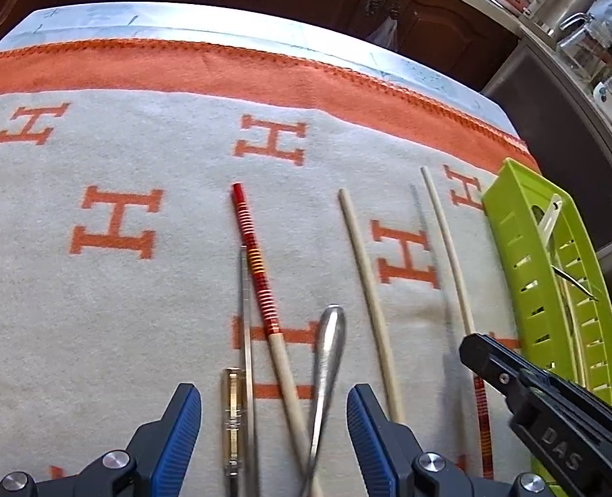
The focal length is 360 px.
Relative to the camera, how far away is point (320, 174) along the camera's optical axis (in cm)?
23.3

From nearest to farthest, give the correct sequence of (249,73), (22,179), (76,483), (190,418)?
(76,483), (190,418), (22,179), (249,73)

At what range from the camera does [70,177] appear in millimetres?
173

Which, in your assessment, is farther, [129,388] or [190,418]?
[129,388]

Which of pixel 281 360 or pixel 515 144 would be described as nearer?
pixel 281 360

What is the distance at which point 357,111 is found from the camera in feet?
0.944

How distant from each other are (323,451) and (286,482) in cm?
2.3

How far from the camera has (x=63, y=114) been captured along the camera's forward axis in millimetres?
194

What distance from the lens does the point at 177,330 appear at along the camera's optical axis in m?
0.153

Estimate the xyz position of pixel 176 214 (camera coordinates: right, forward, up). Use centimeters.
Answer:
(-6.9, 18.3, 1.9)

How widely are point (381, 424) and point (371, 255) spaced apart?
5.17 inches

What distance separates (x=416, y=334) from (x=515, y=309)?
107 mm

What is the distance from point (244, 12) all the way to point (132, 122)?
24.8cm

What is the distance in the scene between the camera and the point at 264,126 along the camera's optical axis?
0.787 feet

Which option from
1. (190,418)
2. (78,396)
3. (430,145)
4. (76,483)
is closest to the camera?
(76,483)

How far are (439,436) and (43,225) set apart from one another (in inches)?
9.77

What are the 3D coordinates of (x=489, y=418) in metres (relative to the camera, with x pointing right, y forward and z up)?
(0.121, 0.187, -0.102)

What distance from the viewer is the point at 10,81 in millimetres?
197

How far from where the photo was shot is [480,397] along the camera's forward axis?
190mm

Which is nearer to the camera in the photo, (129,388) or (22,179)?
(129,388)

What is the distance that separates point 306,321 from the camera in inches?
6.97

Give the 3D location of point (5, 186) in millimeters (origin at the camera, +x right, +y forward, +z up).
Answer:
(-176, 155, 46)

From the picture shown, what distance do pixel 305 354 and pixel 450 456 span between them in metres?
0.106
